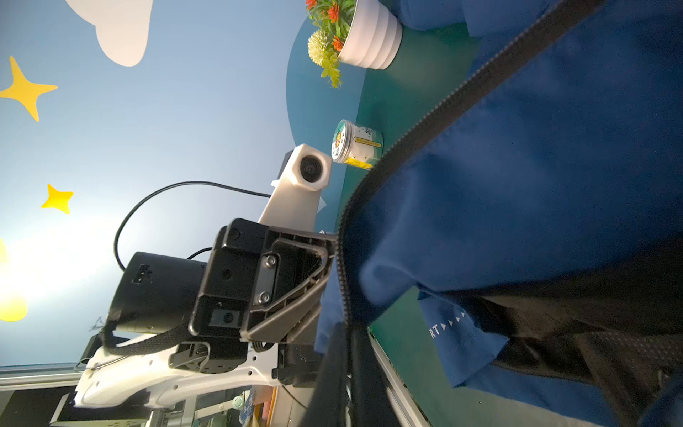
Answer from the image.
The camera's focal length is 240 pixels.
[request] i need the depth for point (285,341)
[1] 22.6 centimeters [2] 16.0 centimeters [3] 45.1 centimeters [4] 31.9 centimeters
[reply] 2
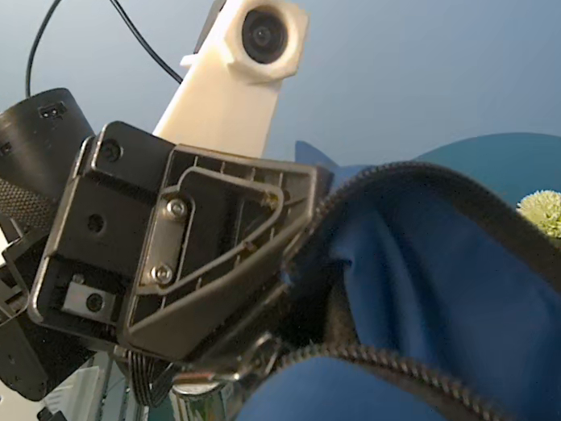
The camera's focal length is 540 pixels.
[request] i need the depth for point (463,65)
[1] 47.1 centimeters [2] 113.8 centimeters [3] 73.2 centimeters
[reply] 3
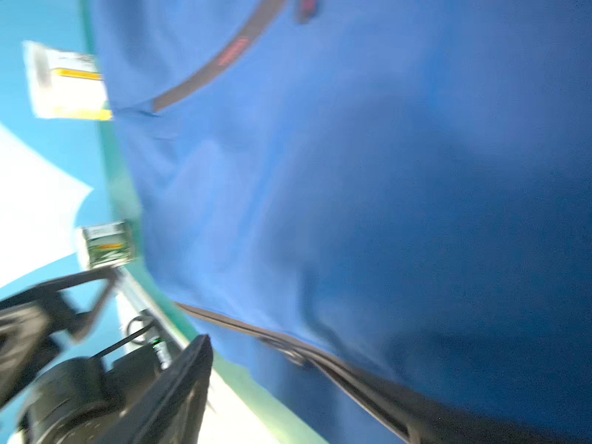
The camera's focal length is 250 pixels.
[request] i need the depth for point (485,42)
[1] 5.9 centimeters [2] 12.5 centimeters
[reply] 1
